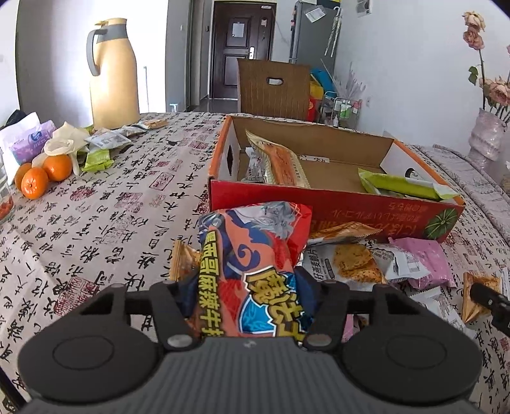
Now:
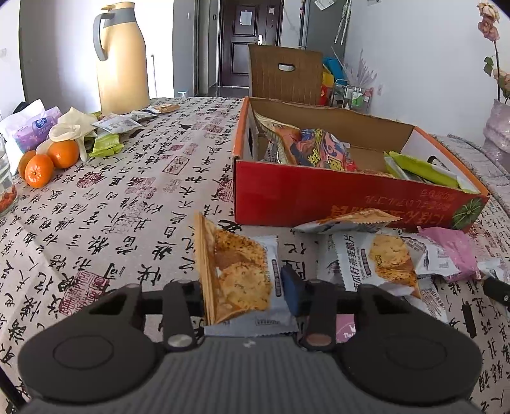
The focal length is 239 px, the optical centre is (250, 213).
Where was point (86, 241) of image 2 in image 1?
[79, 251]
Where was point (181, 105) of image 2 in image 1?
[170, 121]
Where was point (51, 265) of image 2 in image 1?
[46, 271]
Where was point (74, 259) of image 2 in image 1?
[67, 266]
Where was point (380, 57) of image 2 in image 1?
[369, 69]
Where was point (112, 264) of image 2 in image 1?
[102, 272]
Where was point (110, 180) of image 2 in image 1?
[101, 194]
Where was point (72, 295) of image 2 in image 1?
[66, 298]
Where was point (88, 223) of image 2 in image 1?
[81, 234]
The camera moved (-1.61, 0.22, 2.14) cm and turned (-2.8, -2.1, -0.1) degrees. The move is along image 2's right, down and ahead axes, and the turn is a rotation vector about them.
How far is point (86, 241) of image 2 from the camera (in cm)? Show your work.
In image 1: (79, 251)
Lens distortion: too large to triangulate
Depth ≈ 19.5 cm
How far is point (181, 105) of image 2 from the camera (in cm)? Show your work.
In image 1: (170, 121)
Lens distortion: too large to triangulate
Depth ≈ 54.9 cm
